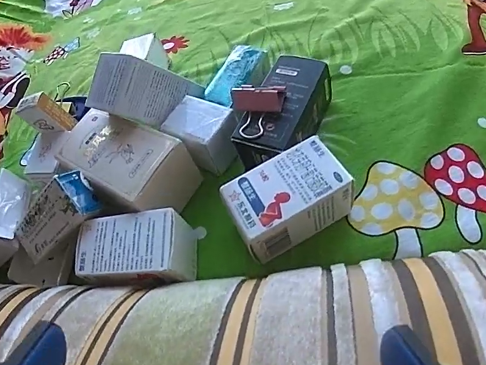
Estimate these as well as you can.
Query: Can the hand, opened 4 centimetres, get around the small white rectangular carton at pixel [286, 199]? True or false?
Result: false
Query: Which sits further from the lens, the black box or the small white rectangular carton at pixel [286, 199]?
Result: the black box
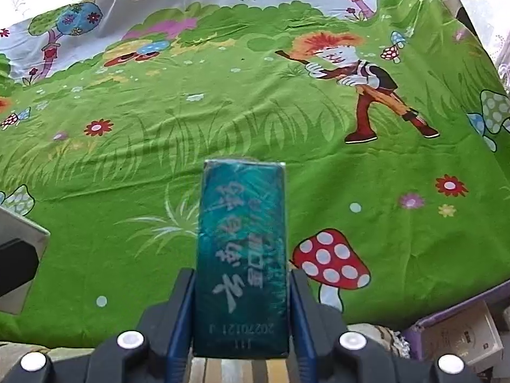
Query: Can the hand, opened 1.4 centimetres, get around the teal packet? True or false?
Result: false
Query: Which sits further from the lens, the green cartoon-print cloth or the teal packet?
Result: the green cartoon-print cloth
